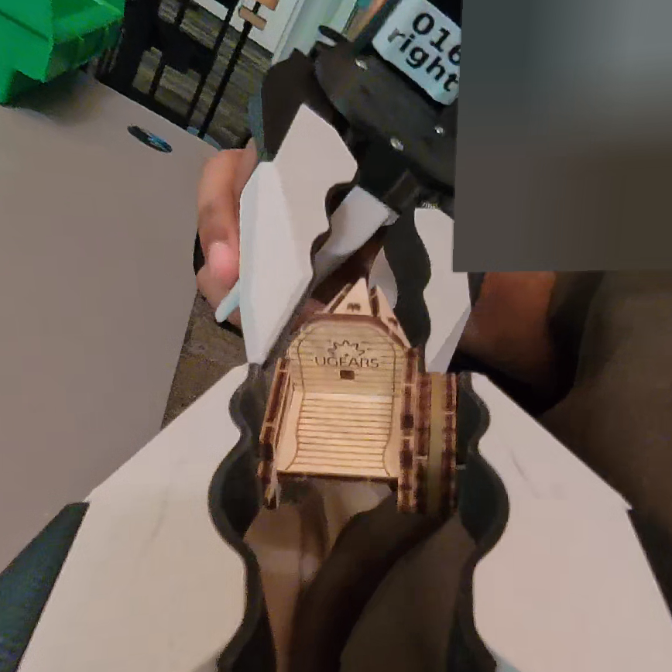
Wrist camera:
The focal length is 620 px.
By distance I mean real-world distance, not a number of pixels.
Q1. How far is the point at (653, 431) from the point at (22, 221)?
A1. They're about 29.8 centimeters apart.

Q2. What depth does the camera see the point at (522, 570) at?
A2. Maybe 7.6 centimeters.

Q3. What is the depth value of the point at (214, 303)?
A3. That's 25.7 centimeters.

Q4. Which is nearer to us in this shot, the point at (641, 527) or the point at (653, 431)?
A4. The nearer one is the point at (641, 527).

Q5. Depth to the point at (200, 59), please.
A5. Depth: 272.0 centimeters.

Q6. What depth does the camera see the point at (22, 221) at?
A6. Its depth is about 32.4 centimeters.

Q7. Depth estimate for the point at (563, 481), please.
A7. Depth: 9.3 centimeters.

